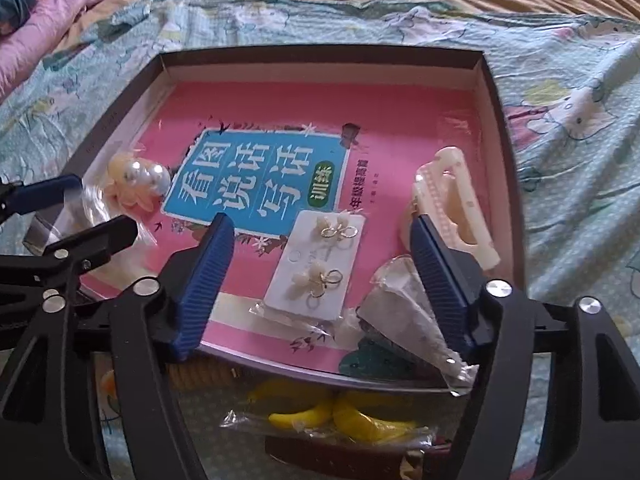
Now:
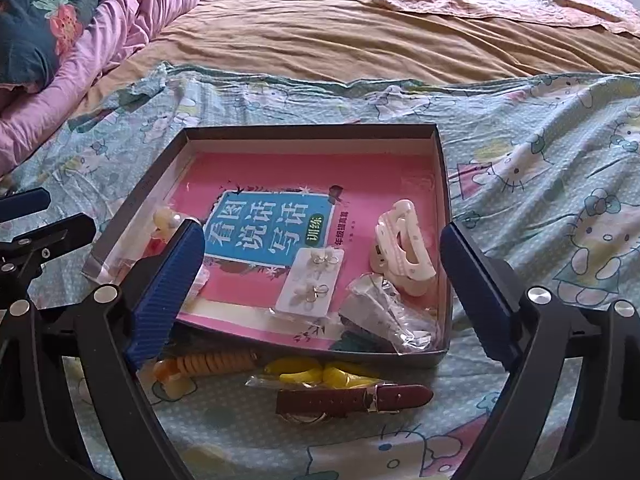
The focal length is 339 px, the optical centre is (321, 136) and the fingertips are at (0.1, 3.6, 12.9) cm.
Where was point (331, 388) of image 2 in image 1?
[348, 443]
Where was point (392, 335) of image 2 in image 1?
[442, 360]
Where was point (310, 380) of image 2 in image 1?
[316, 423]
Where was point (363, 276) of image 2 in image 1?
[395, 261]
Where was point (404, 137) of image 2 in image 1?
[439, 65]
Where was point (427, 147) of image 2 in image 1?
[469, 80]
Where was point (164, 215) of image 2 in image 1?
[119, 162]
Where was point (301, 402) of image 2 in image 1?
[304, 457]
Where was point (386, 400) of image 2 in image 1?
[434, 470]
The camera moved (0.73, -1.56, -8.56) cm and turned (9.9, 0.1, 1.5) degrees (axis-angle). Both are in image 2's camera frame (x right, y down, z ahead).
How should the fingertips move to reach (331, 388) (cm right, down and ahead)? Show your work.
In image 1: (348, 443)
Lens distortion: too large to triangulate
Depth by eye ≈ 15.2 cm
Right of the camera ≈ 0.6 cm
Down from the camera ≈ 14.2 cm
Offset = (right, down, depth) - fingertips = (0.6, 14.2, 15.2) - (0.1, 3.6, 12.9) = (0.5, 10.6, 2.3) cm
Between the fingers? no
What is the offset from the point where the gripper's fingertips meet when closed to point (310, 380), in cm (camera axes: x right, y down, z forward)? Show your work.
In image 1: (316, 423)
Lens distortion: too large to triangulate
Depth by eye ≈ 16.1 cm
Right of the camera ≈ -0.6 cm
Down from the camera ≈ 14.3 cm
Offset = (right, down, depth) - fingertips = (-0.6, 14.3, 16.1) - (0.1, 3.6, 12.9) = (-0.7, 10.7, 3.2) cm
Between the fingers? no
